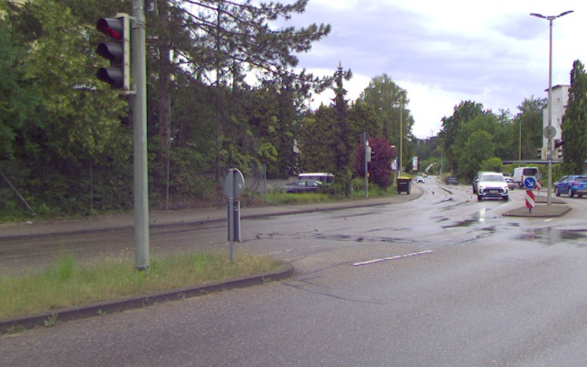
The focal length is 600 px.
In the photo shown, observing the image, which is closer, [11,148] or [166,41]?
[11,148]

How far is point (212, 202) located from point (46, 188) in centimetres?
674

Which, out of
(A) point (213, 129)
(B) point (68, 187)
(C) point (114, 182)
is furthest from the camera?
(A) point (213, 129)

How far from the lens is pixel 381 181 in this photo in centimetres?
3978

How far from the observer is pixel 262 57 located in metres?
20.4

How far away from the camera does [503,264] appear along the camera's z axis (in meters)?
9.74

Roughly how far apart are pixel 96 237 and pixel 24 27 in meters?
10.9

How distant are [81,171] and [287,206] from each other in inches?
415

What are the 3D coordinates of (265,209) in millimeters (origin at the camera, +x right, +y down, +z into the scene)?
(-1176, 1015, 24573)

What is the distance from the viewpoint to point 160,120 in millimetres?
21848

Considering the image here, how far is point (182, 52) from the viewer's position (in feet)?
62.5

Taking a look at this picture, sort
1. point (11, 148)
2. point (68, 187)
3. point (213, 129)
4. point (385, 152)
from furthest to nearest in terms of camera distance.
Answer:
point (385, 152)
point (213, 129)
point (68, 187)
point (11, 148)

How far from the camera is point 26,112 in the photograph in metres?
16.5

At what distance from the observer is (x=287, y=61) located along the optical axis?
1973 cm

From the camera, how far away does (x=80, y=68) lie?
16487mm

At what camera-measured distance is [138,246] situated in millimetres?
7209

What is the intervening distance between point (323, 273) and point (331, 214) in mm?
23295

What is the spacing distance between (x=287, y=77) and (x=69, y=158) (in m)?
7.89

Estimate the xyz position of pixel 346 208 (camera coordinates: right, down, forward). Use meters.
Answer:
(2.42, 1.08, 27.53)

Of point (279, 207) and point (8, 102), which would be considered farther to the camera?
point (279, 207)

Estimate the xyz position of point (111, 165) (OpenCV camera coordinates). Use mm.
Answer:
(-5696, -528, 18772)

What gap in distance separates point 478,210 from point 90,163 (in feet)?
83.0
